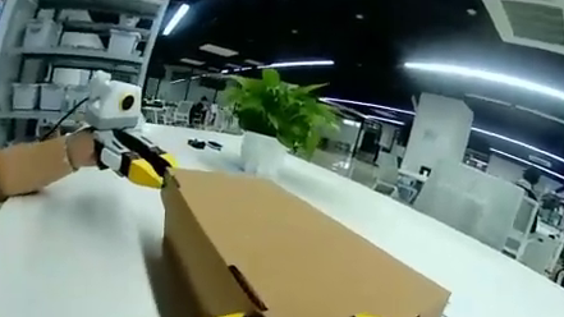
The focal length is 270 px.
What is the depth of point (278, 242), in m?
0.187
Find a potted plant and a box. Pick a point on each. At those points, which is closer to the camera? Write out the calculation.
Potted plant: pixel (280, 114), depth ~ 74.2 cm
Box: pixel (251, 249), depth ~ 16.8 cm
Depths: 16.8 < 74.2
Answer: box
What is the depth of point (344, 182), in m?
1.149
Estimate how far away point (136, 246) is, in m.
0.293
